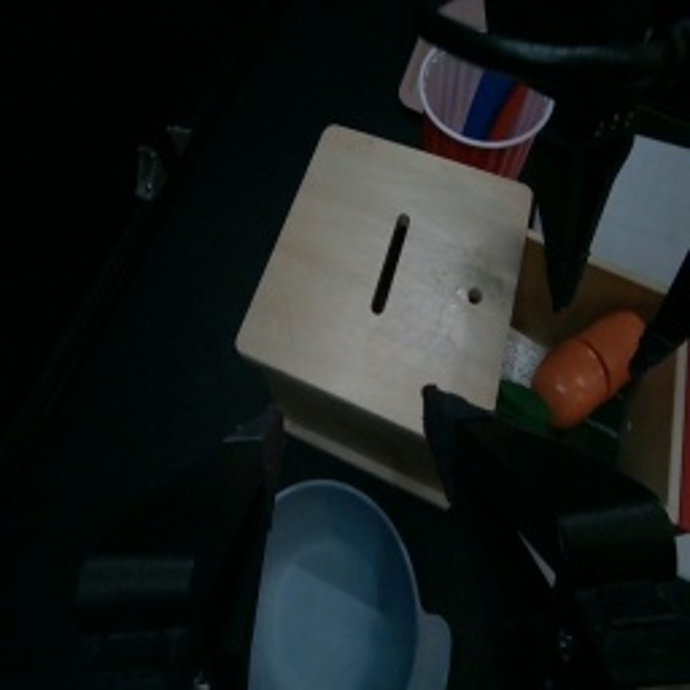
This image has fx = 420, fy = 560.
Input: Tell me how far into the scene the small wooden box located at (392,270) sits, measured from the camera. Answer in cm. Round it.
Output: Roughly 27 centimetres
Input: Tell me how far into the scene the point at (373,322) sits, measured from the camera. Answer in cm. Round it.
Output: Roughly 25 centimetres
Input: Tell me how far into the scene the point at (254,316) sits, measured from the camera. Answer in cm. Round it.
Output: Roughly 25 centimetres
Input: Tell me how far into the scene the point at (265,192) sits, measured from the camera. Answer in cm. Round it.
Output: Roughly 42 centimetres
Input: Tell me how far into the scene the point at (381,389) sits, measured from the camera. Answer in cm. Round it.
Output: Roughly 23 centimetres
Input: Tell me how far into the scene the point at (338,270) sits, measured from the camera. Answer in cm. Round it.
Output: Roughly 26 centimetres
